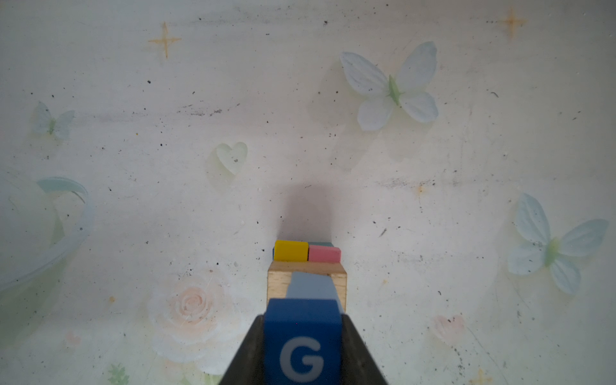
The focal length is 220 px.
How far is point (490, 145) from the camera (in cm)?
23.7
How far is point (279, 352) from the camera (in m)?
0.081
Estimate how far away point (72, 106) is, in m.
0.232
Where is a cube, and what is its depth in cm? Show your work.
Location: (289, 250)
Edges: (274, 250), (307, 252)
Size in pixels = √((307 - 274)² + (252 - 250)²) = 33 px
Real size ≈ 3.0 cm
Distance from the camera = focal length × real size / size in pixels = 220 × 3.0 / 33 = 20.0 cm
